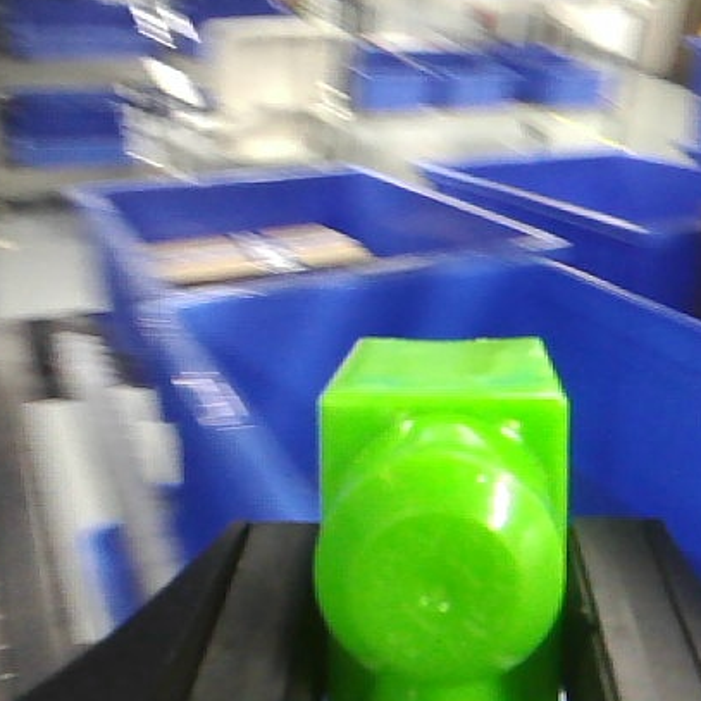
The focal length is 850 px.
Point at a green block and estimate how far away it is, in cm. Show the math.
Pixel: (443, 433)
Edge pixels: (316, 561), (564, 561)
Size in the image = 564 − 316 = 248 px
Physical size ≈ 2.8 cm
Distance from the camera = focal length × physical size ÷ size in the image = 850 × 2.8 ÷ 248 = 9.6 cm
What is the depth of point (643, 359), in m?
0.602
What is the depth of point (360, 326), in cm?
65.1
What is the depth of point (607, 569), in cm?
9.9
